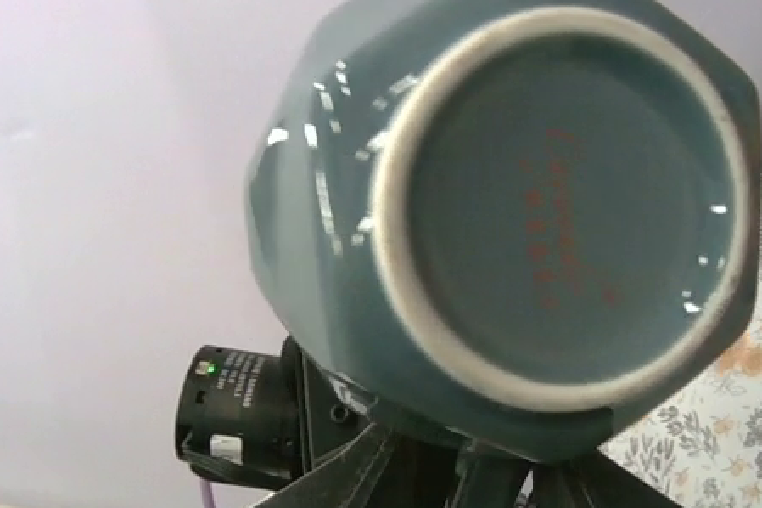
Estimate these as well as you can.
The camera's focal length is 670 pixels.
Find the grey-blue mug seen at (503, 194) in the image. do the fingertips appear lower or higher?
Lower.
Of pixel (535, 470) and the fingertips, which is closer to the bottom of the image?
Pixel (535, 470).
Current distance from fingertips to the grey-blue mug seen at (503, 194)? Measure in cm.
Roughly 8.2 cm.
